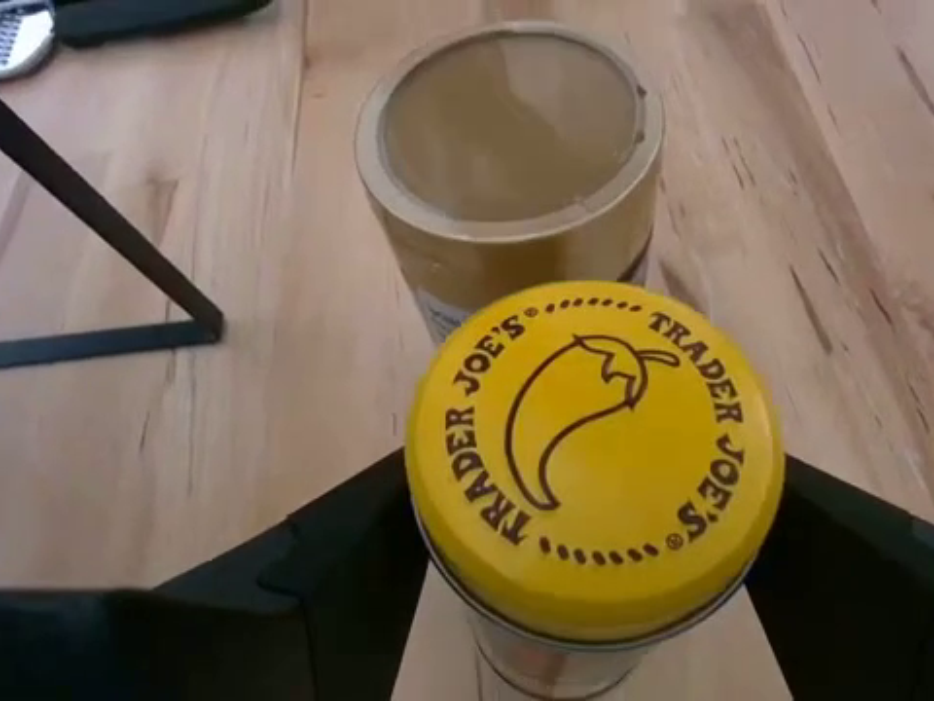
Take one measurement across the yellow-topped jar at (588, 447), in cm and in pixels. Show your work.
Physical size: about 4.7 cm
Edge pixels: (531, 289), (658, 640)
Size in pixels = sqrt((658 - 531)^2 + (640 - 289)^2) = 373 px
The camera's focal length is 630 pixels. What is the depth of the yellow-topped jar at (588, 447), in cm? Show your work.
Depth = focal length * physical size / size in pixels = 630 * 4.7 / 373 = 7.9 cm
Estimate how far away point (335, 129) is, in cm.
28.9
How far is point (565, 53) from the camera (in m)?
0.133
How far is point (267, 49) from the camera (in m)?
0.323
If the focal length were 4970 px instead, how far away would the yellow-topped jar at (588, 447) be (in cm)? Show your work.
Depth = focal length * physical size / size in pixels = 4970 * 4.7 / 373 = 62.6 cm
